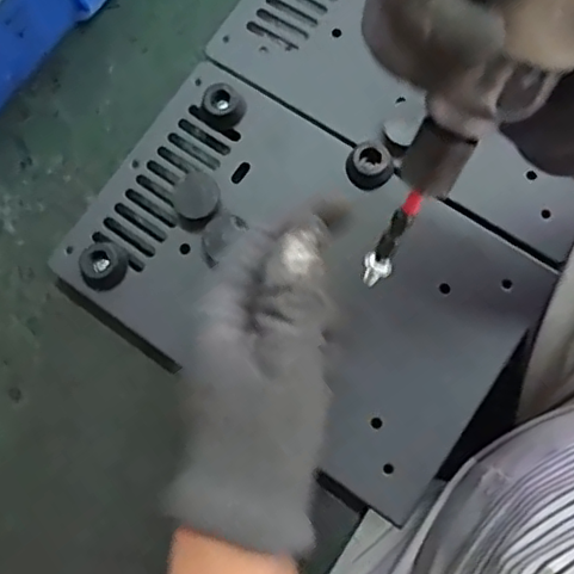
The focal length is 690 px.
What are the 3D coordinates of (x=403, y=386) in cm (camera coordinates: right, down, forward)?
(5.8, 4.9, 35.1)

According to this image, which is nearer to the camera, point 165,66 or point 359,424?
point 359,424

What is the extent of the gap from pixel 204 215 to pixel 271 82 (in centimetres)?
8.6

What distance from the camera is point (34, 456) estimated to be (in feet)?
1.201

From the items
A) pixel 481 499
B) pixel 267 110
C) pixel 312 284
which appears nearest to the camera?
pixel 312 284

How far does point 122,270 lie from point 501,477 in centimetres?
25.8

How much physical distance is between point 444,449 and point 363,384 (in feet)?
0.164

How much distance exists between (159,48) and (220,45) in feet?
0.140

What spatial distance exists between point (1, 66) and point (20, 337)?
157 millimetres

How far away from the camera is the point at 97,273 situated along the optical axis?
14.31 inches

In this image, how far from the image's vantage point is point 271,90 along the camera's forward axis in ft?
1.253

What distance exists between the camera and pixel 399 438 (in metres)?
0.347

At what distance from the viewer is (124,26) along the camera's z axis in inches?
16.46

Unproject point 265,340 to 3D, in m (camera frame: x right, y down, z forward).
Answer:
(-0.008, 0.019, 0.244)

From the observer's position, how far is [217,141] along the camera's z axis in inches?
15.06

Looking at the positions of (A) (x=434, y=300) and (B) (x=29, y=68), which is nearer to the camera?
(A) (x=434, y=300)

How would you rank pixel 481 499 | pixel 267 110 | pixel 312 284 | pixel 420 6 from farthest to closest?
pixel 481 499 > pixel 267 110 > pixel 312 284 > pixel 420 6

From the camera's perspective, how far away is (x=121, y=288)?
0.370 meters

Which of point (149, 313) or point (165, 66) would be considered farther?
point (165, 66)

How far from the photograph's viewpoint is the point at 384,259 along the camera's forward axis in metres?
0.249

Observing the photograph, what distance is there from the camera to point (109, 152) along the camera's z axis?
401 mm

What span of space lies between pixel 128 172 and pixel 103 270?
0.196 feet

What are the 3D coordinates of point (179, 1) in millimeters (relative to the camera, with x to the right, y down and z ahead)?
(-66, -176, 414)
